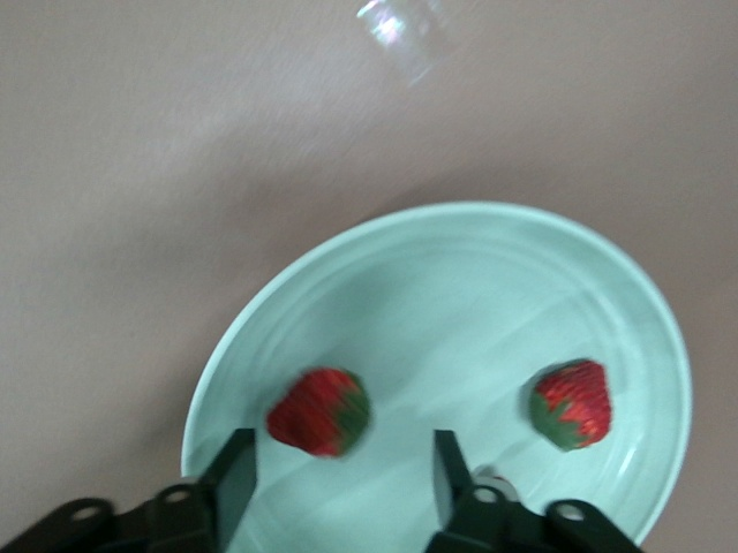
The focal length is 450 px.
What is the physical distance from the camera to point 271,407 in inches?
6.81

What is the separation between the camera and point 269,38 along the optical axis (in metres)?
0.150

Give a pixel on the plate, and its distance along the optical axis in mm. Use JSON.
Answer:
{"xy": [461, 288], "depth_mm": 175}

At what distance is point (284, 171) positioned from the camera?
160mm

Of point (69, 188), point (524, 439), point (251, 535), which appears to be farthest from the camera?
point (524, 439)

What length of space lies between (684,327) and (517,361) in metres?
0.082

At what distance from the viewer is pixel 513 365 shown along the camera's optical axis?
186 millimetres

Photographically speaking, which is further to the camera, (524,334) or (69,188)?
(524,334)

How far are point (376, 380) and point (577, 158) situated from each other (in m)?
0.118

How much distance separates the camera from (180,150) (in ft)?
0.506

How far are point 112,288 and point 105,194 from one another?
3.4cm

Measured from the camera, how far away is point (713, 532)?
22.9cm

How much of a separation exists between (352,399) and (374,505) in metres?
0.058

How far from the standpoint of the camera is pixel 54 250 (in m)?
0.156

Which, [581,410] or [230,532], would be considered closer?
[230,532]

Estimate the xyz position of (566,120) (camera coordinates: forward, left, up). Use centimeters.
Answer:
(16.9, -7.4, 6.2)

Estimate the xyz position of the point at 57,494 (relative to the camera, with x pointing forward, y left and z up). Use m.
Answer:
(0.178, 0.127, -0.086)

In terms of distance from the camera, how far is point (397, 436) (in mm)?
186
